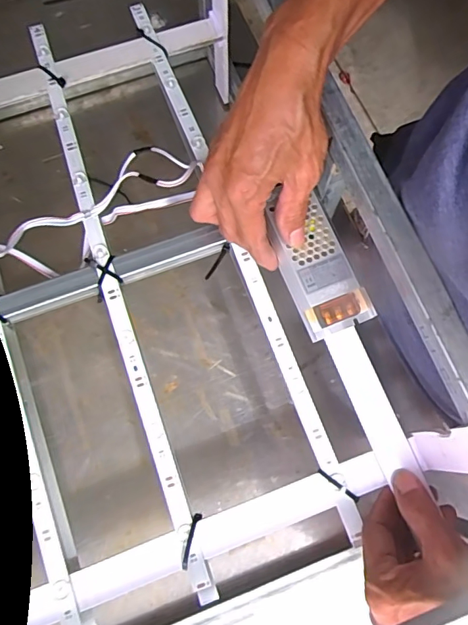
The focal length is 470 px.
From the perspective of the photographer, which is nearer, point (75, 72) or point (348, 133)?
point (348, 133)

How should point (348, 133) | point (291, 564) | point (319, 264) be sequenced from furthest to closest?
point (291, 564) → point (319, 264) → point (348, 133)

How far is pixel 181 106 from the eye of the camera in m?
0.431

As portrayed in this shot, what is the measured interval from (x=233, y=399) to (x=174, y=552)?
0.164 metres

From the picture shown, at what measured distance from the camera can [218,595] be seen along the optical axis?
0.407 m

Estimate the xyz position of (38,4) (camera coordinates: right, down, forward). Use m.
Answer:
(-0.254, -0.400, 0.605)

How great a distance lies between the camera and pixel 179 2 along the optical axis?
61.4 centimetres

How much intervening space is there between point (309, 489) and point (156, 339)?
221 mm

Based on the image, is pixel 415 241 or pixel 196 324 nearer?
pixel 415 241

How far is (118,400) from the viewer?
47.1 centimetres

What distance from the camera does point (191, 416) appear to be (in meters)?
0.464

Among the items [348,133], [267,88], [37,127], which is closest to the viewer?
[267,88]

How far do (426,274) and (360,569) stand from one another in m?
0.274

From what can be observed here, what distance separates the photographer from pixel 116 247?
51.4 cm

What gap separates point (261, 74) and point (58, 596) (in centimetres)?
37.5

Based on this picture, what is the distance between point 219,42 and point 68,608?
0.514 metres

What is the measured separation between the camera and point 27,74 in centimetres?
45.0

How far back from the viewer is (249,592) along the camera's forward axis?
0.407 m

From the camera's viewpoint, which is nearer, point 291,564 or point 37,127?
point 291,564

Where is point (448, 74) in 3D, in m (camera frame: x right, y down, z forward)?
(0.658, -0.731, 1.427)

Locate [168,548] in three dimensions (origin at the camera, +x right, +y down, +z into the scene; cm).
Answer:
(-4.7, 17.1, 33.8)

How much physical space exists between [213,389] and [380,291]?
0.189 m

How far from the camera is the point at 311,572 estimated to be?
40.9 cm
